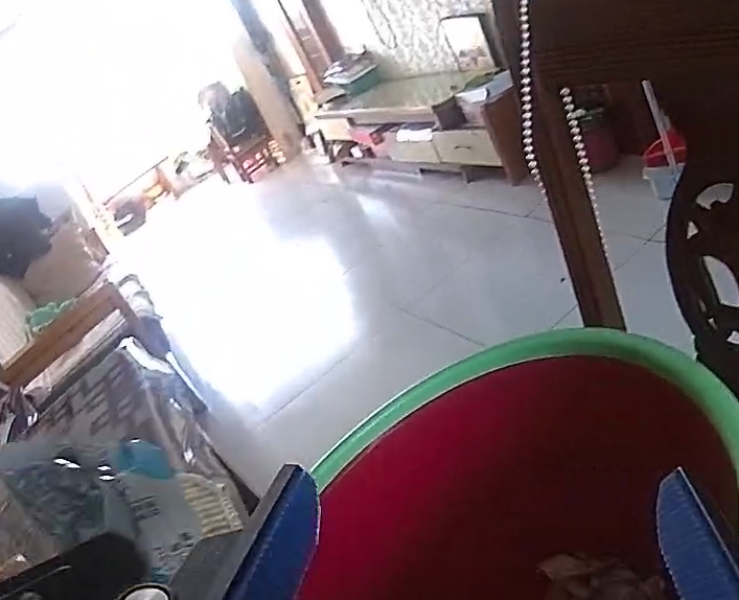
The estimated distance from the tiled floor at x=299, y=284 to the spot at pixel x=494, y=51 is 1.37 meters.
Looking through the camera, the tiled floor at x=299, y=284 is about 2.85 meters away.
The camera is separated from the spot at pixel x=490, y=128 by 2.52 meters.
From the viewpoint of this photo, the spot at pixel x=494, y=51 is 2.74 meters away.
From the viewpoint of this photo, the spot at pixel x=481, y=264 is 2.19 meters away.
The picture puts the spot at pixel x=179, y=109 at a depth of 5.02 meters.
The spot at pixel x=327, y=503 sits 0.34 meters from the camera.
The distance of the spot at pixel x=490, y=128 from the spot at pixel x=481, y=264 is about 0.68 meters.
